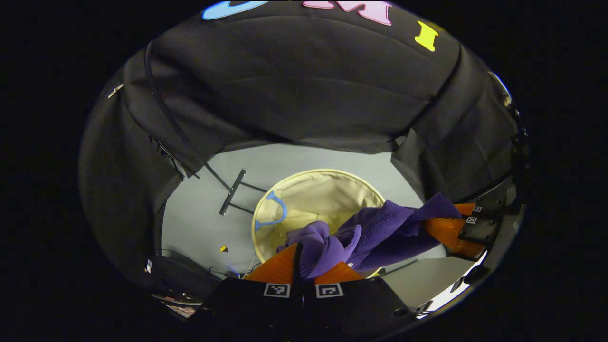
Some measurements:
* **point (215, 251) z-depth:** 59.5 centimetres
* **point (231, 163) or point (288, 76) in front:** Point (288, 76)
* **more remote of point (386, 146) and the grey floor located at (204, 223):** Point (386, 146)
* **point (223, 88) z distance from camera:** 48.8 centimetres
* **farther item, point (261, 89) vs point (411, 118):** Point (411, 118)
* **3D dist the grey floor located at (204, 223) to point (411, 118):** 141.7 centimetres
* **point (223, 88) to point (231, 163) dist:** 54.2 centimetres
* **true distance point (215, 251) to point (288, 76):** 98.7 centimetres
